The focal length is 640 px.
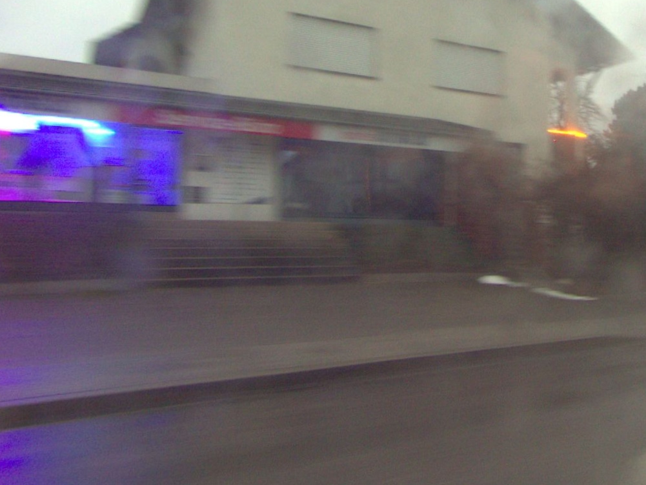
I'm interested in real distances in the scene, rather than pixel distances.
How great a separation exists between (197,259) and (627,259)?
11355mm

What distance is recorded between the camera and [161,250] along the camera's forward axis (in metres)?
13.6

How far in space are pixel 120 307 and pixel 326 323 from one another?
3386 mm

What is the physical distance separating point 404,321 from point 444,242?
6656mm

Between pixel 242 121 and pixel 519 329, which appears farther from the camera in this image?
pixel 242 121

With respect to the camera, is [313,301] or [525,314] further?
[313,301]

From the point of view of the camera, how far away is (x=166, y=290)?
12171mm

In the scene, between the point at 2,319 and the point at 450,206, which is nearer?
the point at 2,319

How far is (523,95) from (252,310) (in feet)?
40.6

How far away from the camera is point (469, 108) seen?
59.9 feet

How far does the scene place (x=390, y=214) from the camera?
684 inches

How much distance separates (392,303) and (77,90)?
736 cm

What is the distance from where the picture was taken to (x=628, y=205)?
1472 cm

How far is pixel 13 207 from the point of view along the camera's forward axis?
12997 millimetres

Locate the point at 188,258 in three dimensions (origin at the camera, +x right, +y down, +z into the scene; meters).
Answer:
(-2.66, 0.31, 13.48)

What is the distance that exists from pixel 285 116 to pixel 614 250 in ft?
29.0

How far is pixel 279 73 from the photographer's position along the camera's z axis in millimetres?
16215

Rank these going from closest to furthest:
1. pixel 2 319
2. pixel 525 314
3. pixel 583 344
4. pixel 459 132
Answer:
pixel 583 344 → pixel 2 319 → pixel 525 314 → pixel 459 132

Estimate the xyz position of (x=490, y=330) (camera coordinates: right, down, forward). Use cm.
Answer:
(234, 120, 873)

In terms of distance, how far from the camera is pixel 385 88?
17246 millimetres

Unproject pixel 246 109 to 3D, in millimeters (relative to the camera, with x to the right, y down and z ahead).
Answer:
(-1660, -2849, 14470)

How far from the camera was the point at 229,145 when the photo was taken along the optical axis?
1575 centimetres

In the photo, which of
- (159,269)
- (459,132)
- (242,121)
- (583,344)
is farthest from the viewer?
(459,132)
